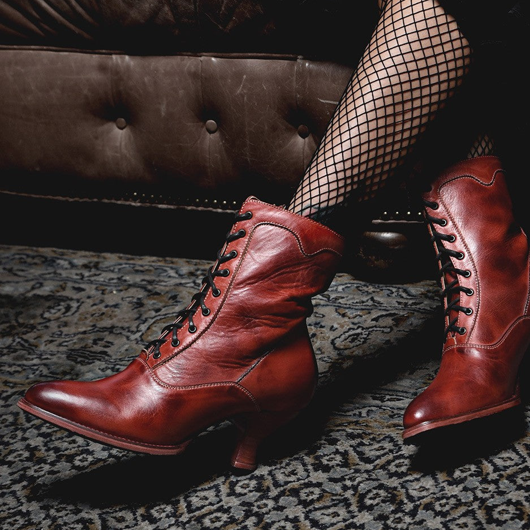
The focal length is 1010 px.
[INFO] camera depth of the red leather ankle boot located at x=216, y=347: 35 inches
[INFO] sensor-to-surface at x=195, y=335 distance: 35 inches
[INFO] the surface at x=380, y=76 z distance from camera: 37 inches
